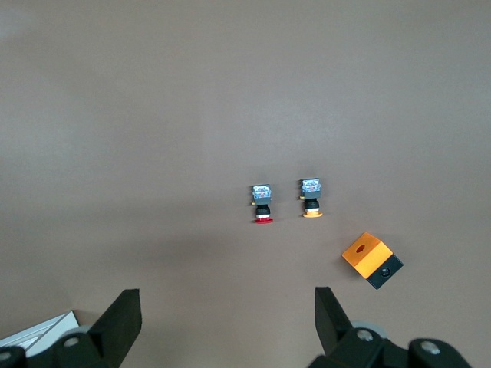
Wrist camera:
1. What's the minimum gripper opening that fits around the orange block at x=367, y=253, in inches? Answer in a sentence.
The width of the orange block at x=367, y=253 is 2.7 in.
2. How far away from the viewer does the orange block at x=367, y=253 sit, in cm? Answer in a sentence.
The camera is separated from the orange block at x=367, y=253 by 56.1 cm.
